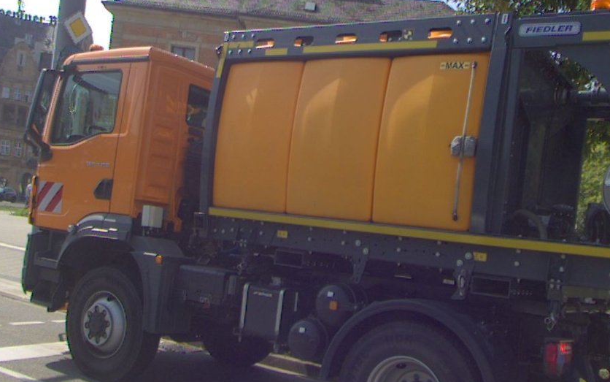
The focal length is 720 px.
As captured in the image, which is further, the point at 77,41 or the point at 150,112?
the point at 77,41

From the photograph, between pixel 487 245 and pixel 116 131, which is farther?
pixel 116 131

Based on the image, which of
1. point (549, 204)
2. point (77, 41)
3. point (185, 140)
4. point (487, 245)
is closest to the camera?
point (487, 245)

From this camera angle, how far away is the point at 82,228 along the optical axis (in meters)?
6.64

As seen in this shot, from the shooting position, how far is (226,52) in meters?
6.05

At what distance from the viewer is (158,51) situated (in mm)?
6679

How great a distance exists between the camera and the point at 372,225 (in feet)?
16.6

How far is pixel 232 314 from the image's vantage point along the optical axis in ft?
20.5

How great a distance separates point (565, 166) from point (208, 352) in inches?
183

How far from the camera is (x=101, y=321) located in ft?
20.8

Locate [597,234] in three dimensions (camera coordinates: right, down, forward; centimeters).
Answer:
(254, 37, 630)

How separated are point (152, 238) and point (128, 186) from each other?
51 cm

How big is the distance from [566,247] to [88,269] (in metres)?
4.63

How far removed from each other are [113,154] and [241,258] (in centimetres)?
177

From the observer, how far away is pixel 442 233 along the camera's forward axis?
4.78 m

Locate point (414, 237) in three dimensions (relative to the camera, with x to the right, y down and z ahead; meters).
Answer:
(0.74, 0.30, 4.89)

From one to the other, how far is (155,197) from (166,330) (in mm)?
1231

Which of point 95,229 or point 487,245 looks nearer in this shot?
point 487,245

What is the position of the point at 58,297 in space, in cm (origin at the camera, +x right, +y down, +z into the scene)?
(-259, 107, 744)

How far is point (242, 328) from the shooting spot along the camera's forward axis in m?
7.77

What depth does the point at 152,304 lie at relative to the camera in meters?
6.08

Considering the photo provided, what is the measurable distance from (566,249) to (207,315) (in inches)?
135

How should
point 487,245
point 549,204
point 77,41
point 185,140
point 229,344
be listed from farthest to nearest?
point 77,41 > point 229,344 > point 185,140 > point 549,204 > point 487,245
